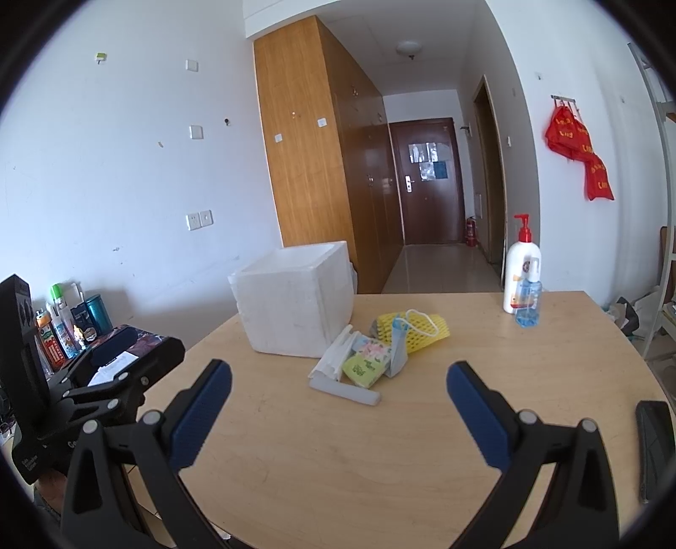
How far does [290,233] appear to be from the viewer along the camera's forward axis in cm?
192.5

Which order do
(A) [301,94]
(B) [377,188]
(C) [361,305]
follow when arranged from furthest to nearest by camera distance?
(B) [377,188] > (A) [301,94] > (C) [361,305]

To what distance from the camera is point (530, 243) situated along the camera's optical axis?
379mm

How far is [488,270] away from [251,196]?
8.290 feet

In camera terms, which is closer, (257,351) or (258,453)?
(258,453)

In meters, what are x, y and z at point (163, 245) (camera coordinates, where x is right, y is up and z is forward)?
(-0.844, 0.201, 1.028)

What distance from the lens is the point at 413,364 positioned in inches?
14.66

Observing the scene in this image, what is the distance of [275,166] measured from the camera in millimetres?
1745

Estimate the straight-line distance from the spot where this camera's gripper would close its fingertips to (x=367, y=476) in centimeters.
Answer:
18.1

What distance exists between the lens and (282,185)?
1789 millimetres

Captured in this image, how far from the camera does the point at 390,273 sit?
2.978 metres

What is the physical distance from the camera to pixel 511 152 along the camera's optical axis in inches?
57.06

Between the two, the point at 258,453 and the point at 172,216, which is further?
the point at 172,216

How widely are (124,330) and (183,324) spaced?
3.712ft

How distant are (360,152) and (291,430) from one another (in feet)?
7.084

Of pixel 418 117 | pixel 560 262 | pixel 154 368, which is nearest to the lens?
pixel 154 368

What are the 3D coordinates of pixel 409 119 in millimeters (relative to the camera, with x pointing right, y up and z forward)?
(1093, 2607, 3299)

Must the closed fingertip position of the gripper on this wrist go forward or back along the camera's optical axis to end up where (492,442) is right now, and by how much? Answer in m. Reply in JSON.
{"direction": "back", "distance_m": 0.066}

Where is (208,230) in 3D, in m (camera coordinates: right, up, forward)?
(-0.730, 0.319, 1.287)

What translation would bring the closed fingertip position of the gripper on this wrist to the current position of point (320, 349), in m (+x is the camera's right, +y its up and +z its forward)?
(-0.033, -0.066, 0.291)

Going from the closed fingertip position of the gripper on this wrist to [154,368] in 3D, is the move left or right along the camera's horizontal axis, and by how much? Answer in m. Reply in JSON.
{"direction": "left", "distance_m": 0.108}

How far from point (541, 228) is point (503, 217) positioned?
1457 millimetres

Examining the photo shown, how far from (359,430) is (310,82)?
1.986 m

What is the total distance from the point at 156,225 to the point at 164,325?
18.91 inches

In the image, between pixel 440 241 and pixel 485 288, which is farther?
pixel 440 241

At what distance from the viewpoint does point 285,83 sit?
1443mm

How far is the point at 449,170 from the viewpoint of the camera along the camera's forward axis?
3.416m
